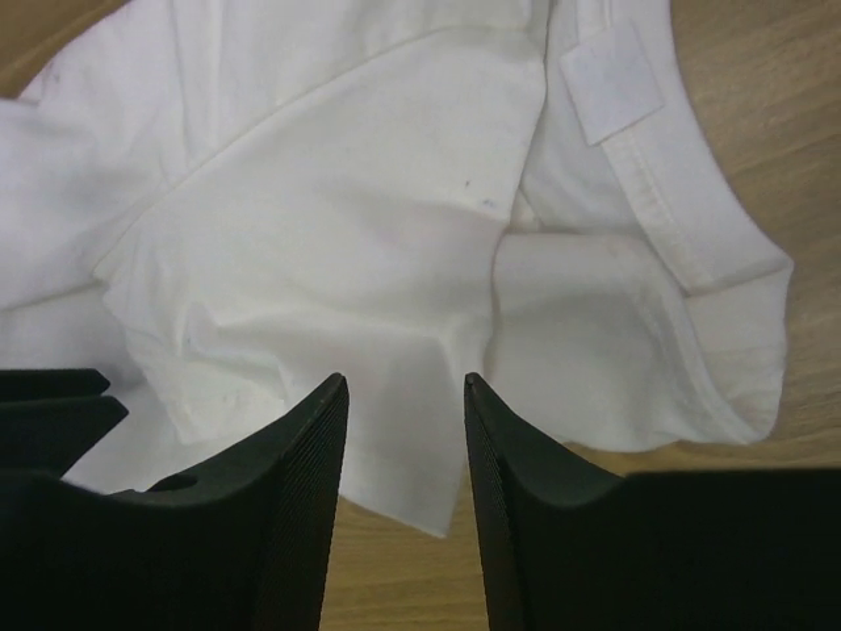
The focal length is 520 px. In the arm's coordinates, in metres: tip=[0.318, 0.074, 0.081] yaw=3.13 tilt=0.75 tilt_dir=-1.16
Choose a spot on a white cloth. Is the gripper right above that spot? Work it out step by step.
White cloth: pixel (298, 191)
Spot straight below the gripper: (465, 337)
Gap right in the picture: about -0.066 m
Gap up in the picture: about 0.058 m
Picture right, in the arm's axes = (cos(yaw), sin(yaw)) = (cos(3.13), sin(3.13)) = (-1.000, 0.012)
Picture up, in the arm's axes = (-sin(yaw), cos(yaw)) = (-0.012, -1.000)
Move = gap right * picture right + gap up * picture up = -0.066 * (-1.000, 0.012) + 0.058 * (-0.012, -1.000) = (0.065, -0.059) m
Target = tip + move = (0.318, 0.074) + (0.065, -0.059) = (0.383, 0.015) m
Distance to move = sqrt(0.065^2 + (-0.059)^2) = 0.088 m
Lined up (within 0.02 m)? 0.088 >= 0.02, so no
